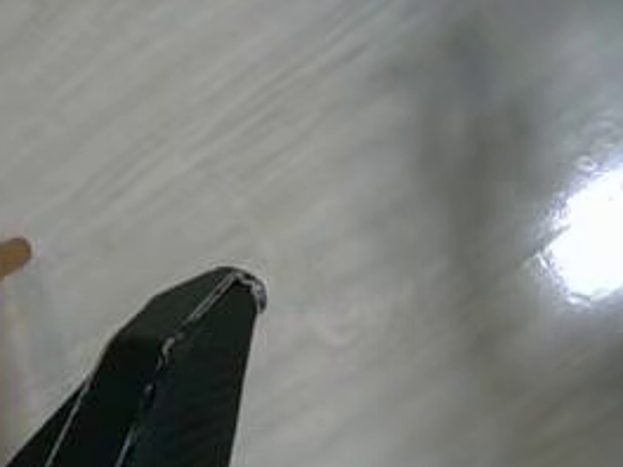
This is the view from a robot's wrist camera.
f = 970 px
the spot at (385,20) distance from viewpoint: 25.0 inches
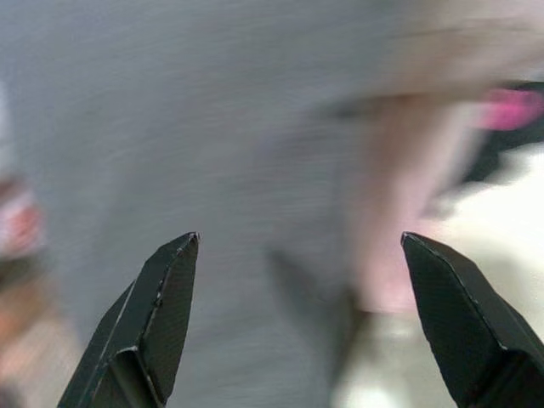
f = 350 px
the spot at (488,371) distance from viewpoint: 2.7 inches
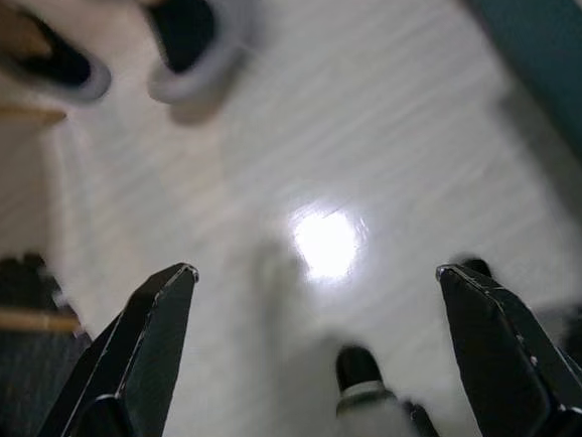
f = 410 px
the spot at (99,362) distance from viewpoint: 2.8 inches
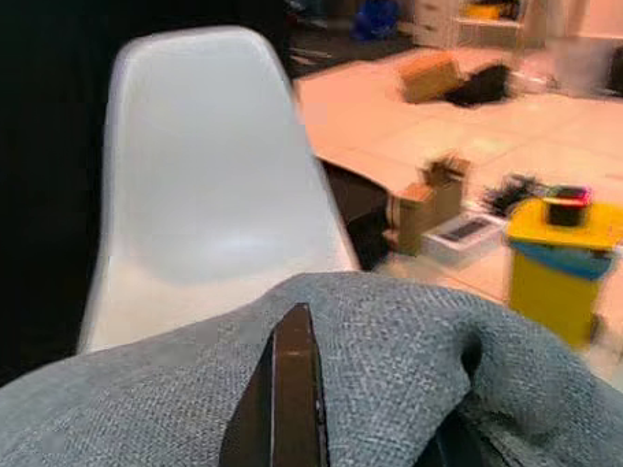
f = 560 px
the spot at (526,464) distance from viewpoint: 3.8 inches
